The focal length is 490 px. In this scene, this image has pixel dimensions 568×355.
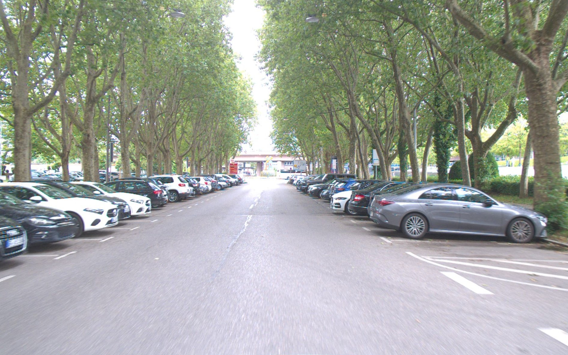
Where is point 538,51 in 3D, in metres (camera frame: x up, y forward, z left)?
(3.51, 14.13, -7.44)

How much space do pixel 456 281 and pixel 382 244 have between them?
3848 mm

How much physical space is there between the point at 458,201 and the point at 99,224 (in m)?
9.39

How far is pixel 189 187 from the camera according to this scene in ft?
101

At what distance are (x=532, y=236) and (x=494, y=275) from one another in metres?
5.61

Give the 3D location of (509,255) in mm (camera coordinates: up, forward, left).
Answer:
(-1533, 9975, -4648)

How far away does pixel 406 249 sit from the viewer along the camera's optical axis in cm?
1035

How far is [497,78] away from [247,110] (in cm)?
5024

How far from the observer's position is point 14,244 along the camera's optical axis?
847 centimetres

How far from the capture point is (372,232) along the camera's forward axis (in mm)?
13643

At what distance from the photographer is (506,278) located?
7680 millimetres

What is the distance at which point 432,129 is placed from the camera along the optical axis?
47945mm

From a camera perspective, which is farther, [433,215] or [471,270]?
[433,215]

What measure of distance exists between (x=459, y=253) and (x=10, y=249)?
8.56 m

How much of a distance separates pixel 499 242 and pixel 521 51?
5.25m

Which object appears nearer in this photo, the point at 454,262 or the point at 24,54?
the point at 454,262

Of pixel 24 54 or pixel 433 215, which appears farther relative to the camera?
pixel 24 54

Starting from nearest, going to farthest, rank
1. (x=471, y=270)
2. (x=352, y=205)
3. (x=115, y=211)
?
(x=471, y=270) < (x=115, y=211) < (x=352, y=205)

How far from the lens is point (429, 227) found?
42.2ft

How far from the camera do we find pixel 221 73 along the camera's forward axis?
4857 cm

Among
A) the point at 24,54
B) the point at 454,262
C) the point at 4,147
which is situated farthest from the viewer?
the point at 4,147

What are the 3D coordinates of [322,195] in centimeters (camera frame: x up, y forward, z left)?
(-106, 3075, -244)

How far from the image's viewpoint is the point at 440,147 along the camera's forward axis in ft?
140
